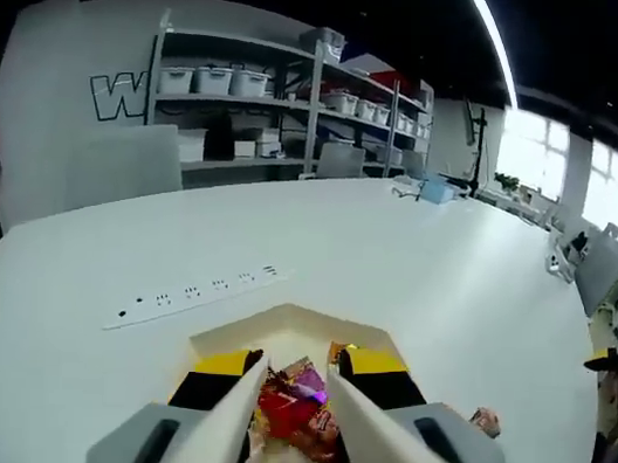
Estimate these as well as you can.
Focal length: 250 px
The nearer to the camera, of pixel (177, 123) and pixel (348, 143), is pixel (177, 123).
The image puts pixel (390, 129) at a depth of 3.02 m.
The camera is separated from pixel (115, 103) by 1.39 m.
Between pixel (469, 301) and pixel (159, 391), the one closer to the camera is pixel (159, 391).
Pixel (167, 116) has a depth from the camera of 1.74 m.
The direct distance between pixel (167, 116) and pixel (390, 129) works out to 2.68 m.
